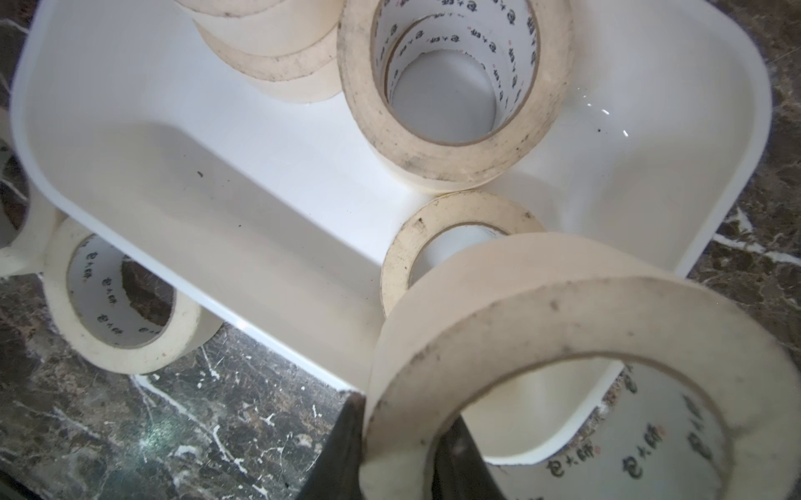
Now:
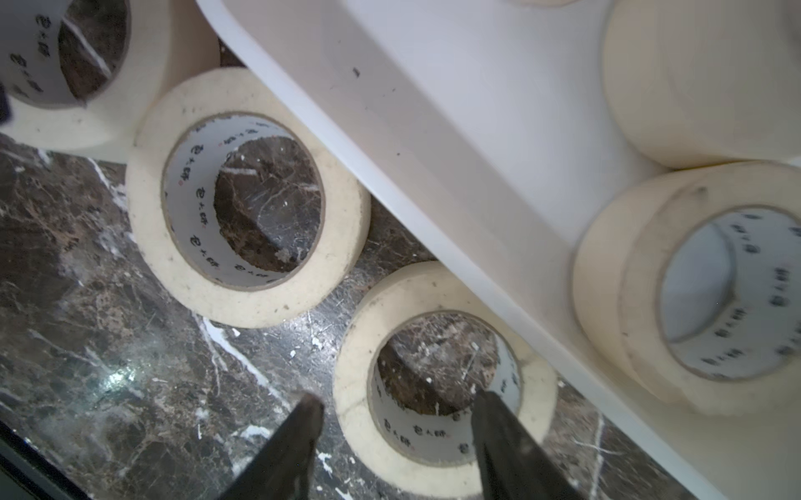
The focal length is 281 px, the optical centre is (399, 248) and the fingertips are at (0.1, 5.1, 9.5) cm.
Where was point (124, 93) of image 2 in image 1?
[33, 232]
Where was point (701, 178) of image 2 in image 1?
[418, 212]
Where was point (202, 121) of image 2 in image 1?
[85, 240]
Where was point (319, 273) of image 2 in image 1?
[181, 327]
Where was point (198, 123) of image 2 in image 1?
[83, 242]
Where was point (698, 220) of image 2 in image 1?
[423, 242]
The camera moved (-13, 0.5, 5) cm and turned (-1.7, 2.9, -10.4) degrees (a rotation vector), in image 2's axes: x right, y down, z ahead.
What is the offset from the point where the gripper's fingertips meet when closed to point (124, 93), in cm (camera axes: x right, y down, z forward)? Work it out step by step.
In image 1: (33, 232)
Lens distortion: small
Without the rotation = (33, 232) rotated by (1.7, -2.9, 10.4) degrees = (0, 150)
Parallax in x = 0 − 124 = -124 px
Pixels from centre = 0 − 399 = -399 px
Depth = (focal length × move right − pixels from centre × move ahead) ÷ parallax = (281 × (-13) − (-399) × 5) ÷ (-124) = (-3653 − (-1995)) ÷ (-124) = -1658 ÷ (-124) = 13.4 cm
Right of the camera ≈ -13.2 cm
Down from the camera ≈ -7.0 cm
From the fingertips = (right, down, depth) − fingertips = (-13.2, -7.0, 13.4) − (0.1, 5.1, 9.5) = (-13.3, -12.1, 3.9) cm
Between the fingers? no
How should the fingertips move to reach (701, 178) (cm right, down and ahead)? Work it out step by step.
In image 1: (418, 212)
Lens distortion: small
Without the rotation = (418, 212) rotated by (1.7, -2.9, 10.4) degrees = (411, 206)
Parallax in x = 411 − 701 = -290 px
Pixels from centre = 411 − 399 = 12 px
Depth = (focal length × move right − pixels from centre × move ahead) ÷ parallax = (281 × (-13) − 12 × 5) ÷ (-290) = (-3653 − 60) ÷ (-290) = -3713 ÷ (-290) = 12.8 cm
Right of the camera ≈ 13.9 cm
Down from the camera ≈ -3.0 cm
From the fingertips = (right, down, depth) − fingertips = (13.9, -3.0, 12.8) − (0.1, 5.1, 9.5) = (13.8, -8.1, 3.3) cm
Between the fingers? no
